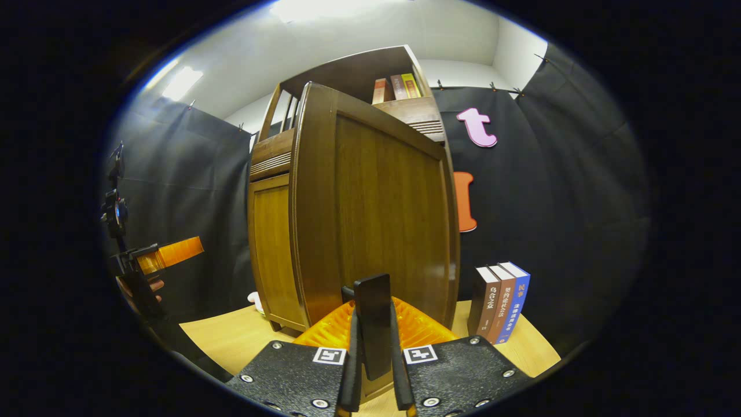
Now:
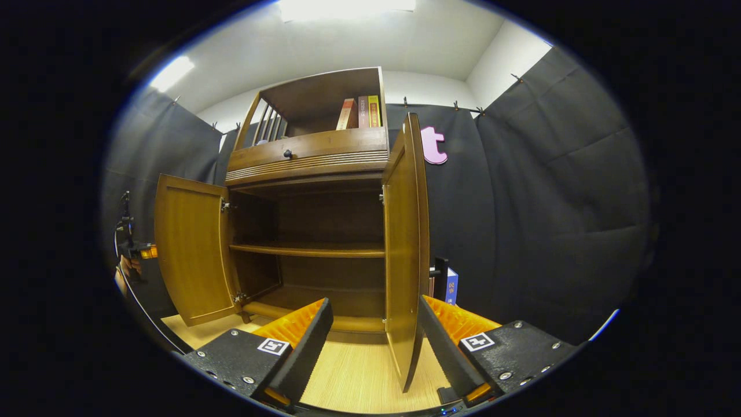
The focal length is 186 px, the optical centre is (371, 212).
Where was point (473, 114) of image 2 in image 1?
[513, 95]
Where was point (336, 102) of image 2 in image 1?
[366, 84]
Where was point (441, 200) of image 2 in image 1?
[496, 188]
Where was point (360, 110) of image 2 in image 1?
[396, 89]
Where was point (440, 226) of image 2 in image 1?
[497, 217]
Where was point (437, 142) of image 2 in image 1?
[484, 124]
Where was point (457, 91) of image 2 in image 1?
[487, 75]
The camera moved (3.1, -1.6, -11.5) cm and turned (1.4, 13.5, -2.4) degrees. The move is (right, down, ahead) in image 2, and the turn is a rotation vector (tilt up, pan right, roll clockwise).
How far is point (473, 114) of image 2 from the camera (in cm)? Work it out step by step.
In image 1: (513, 95)
Lens distortion: too large to triangulate
Estimated depth ~ 106.7 cm
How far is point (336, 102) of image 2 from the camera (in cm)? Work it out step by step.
In image 1: (366, 84)
Lens distortion: too large to triangulate
Estimated depth ~ 80.5 cm
